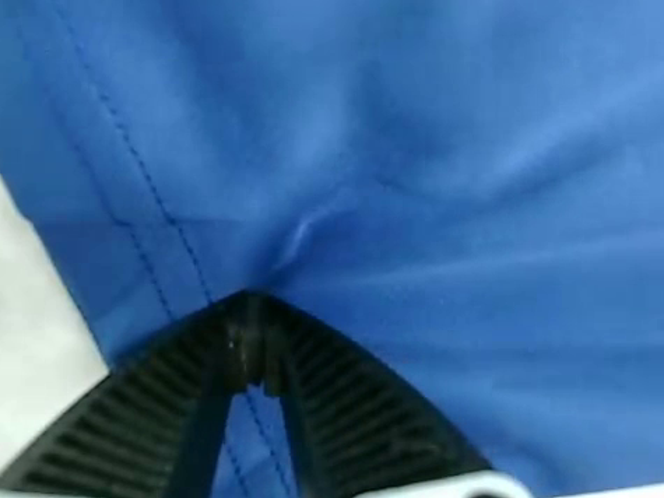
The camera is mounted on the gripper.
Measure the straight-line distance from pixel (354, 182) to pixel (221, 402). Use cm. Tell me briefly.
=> Around 4.4 centimetres.
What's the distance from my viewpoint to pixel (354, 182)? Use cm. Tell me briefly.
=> Depth: 11.2 centimetres.
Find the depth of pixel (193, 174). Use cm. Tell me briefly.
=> Close to 10.6 centimetres.
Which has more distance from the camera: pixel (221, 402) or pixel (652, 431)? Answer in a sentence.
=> That would be pixel (652, 431).
